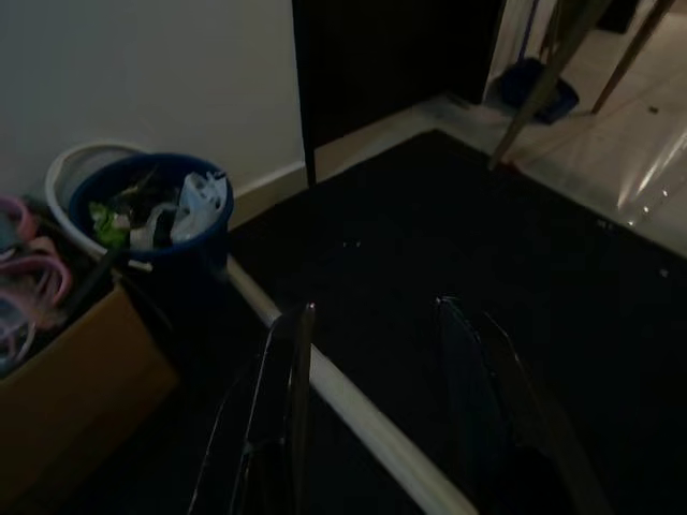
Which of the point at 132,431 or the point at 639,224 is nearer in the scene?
the point at 132,431

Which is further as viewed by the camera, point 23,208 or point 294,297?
point 294,297

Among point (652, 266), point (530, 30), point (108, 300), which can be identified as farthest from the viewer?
point (530, 30)

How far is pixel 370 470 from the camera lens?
0.759m

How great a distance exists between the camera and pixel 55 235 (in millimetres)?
744

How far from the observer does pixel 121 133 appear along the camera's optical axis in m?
0.903

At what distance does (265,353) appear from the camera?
0.287ft

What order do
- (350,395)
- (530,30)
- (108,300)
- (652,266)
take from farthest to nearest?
(530,30), (652,266), (350,395), (108,300)

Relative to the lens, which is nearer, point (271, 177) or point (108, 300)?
point (108, 300)

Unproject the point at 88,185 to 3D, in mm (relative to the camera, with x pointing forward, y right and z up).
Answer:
(846, -494, 127)

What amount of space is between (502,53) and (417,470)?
143.9cm

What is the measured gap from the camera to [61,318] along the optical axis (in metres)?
0.623

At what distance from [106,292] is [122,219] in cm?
18.6

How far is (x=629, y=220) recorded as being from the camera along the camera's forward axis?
1214 mm

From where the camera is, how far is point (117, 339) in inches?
27.22

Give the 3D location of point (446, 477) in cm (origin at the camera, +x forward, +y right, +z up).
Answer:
(73.6, 17.2, -38.3)

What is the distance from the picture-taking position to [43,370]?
1.937ft

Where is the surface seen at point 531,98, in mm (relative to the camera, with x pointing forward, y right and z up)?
(1189, 509, 414)

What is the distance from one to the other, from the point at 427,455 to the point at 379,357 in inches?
8.16

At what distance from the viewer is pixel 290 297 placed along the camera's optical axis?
1010mm

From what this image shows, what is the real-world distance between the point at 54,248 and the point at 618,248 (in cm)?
125.2

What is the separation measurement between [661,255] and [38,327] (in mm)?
1329

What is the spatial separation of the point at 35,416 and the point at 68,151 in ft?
1.550
